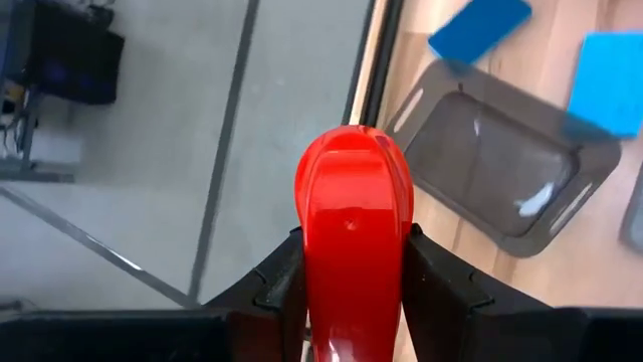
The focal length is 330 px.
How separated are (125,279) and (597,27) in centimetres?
253.9

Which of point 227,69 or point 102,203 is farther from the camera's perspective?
point 102,203

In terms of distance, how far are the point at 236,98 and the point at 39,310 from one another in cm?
253.0

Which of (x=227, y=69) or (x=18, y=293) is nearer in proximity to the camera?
(x=227, y=69)

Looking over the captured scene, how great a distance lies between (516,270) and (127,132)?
245.0 cm

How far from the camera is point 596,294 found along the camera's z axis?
13.26 inches

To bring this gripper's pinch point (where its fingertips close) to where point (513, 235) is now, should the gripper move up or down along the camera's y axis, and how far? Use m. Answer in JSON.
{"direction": "down", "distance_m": 0.040}

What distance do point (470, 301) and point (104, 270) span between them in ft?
8.998

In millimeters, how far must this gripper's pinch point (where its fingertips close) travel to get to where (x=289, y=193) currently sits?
1465

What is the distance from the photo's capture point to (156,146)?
204.6 cm

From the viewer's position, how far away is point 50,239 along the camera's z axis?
8.550 feet

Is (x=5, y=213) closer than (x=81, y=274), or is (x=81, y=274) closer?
(x=81, y=274)

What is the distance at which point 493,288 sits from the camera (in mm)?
65

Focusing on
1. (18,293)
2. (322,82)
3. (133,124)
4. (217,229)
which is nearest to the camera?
(322,82)

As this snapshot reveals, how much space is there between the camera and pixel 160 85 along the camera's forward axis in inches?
80.95

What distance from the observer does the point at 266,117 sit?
5.414ft

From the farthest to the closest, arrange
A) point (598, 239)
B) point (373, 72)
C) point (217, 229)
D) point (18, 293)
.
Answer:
point (18, 293) > point (217, 229) > point (373, 72) > point (598, 239)

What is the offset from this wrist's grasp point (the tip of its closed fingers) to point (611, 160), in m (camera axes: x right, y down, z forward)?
(0.265, -0.042, 0.199)

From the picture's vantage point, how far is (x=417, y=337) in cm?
8.4

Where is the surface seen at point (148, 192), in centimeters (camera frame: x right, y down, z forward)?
(-112.2, 5.3, 206.2)

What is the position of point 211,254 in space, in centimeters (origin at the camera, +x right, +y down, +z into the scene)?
(-61.9, 38.8, 178.2)

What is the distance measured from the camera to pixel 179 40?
6.531 feet

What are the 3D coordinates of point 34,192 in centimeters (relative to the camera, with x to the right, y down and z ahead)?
(-249.6, 7.2, 277.4)

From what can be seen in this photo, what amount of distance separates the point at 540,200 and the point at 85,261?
113.14 inches

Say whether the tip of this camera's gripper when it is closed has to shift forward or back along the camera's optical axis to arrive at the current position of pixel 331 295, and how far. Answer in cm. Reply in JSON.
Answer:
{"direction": "back", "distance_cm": 2.1}

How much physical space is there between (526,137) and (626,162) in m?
0.093

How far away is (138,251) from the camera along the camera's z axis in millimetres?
2083
